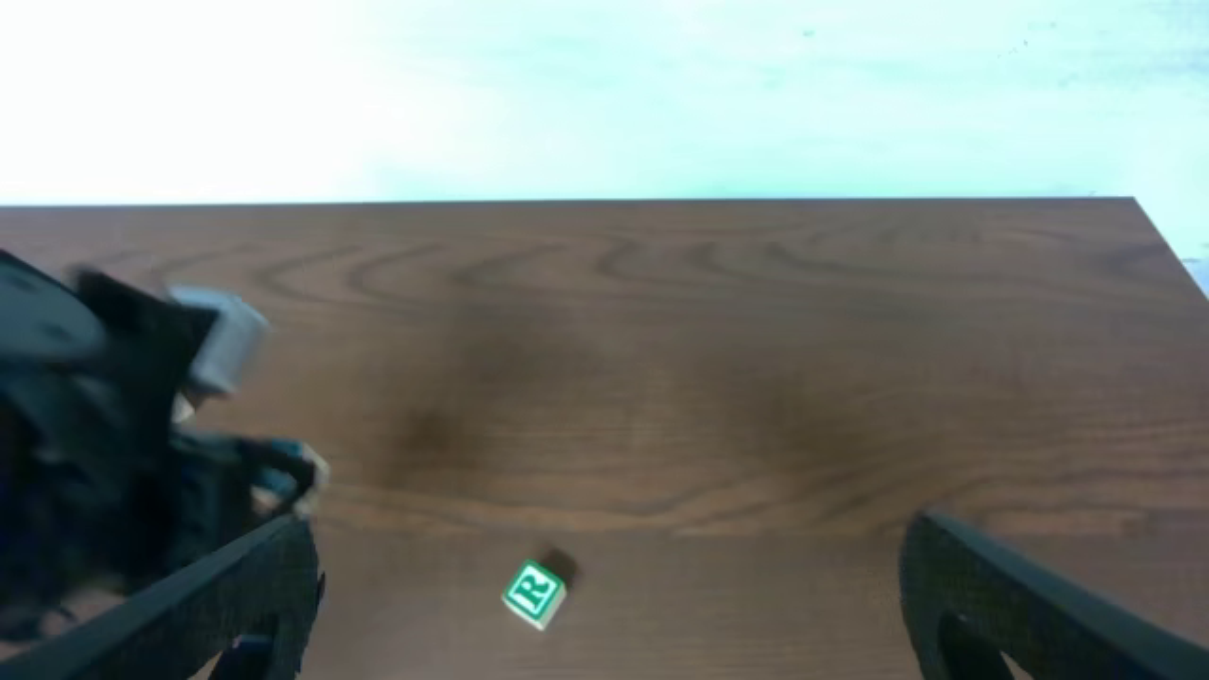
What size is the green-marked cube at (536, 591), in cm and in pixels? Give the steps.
Real size ~ 3.2 cm
Edges: (519, 616), (550, 573)
Size in pixels = sqrt((550 - 519)**2 + (616 - 573)**2) = 53 px
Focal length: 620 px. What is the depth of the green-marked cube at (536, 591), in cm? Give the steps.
Distance = focal length * real size / size in pixels = 620 * 3.2 / 53 = 37.4 cm
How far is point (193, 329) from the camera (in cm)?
25.6
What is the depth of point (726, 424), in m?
0.495
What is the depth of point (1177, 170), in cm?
63.2
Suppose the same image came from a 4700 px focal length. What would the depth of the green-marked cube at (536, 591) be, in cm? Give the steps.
Distance = focal length * real size / size in pixels = 4700 * 3.2 / 53 = 283.8 cm
